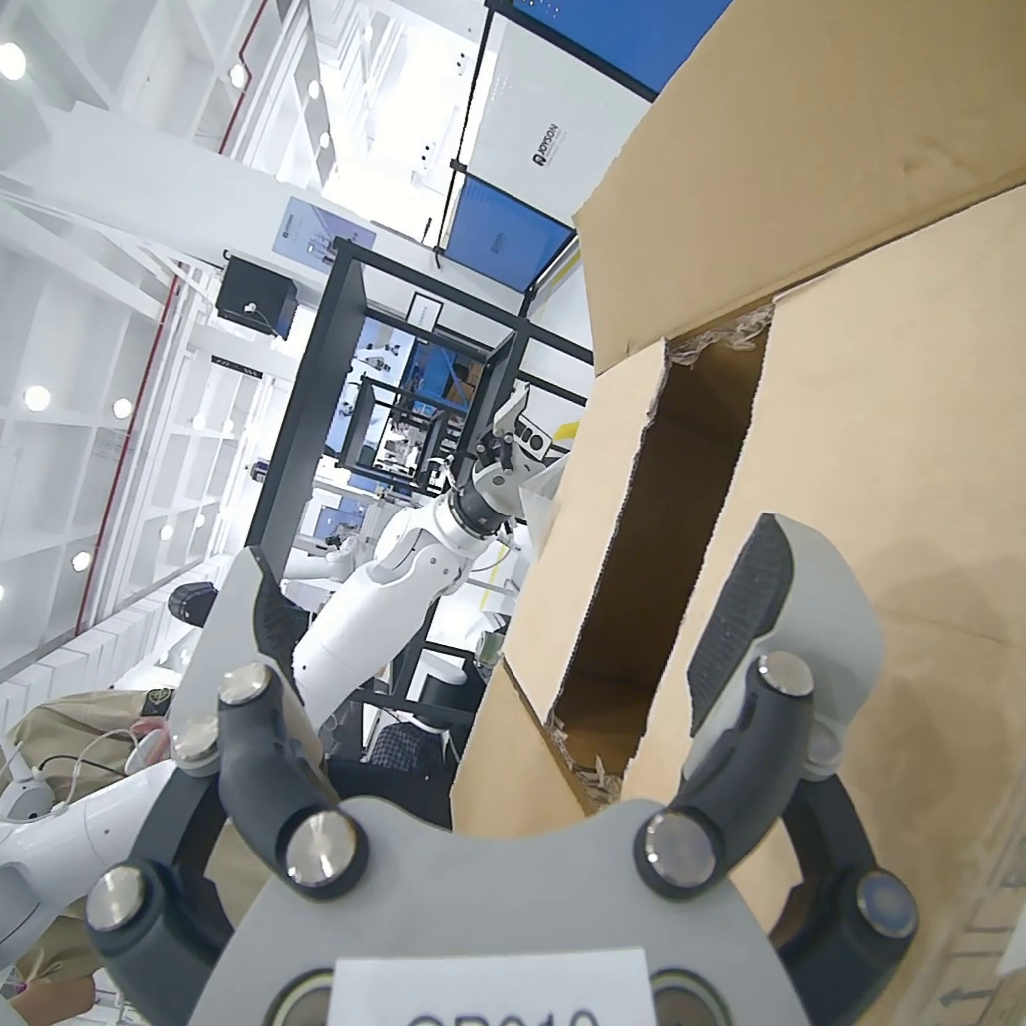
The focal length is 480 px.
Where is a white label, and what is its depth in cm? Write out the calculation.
Pixel: (489, 990)
Endpoints: (333, 986), (650, 986)
Apparent size = 650 - 333 = 317 px
True size: about 3.4 cm
Depth = focal length * true size / apparent size = 480 * 3.4 / 317 = 5.1 cm
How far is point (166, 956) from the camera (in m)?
0.058
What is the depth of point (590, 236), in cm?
33.6
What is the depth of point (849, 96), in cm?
15.2
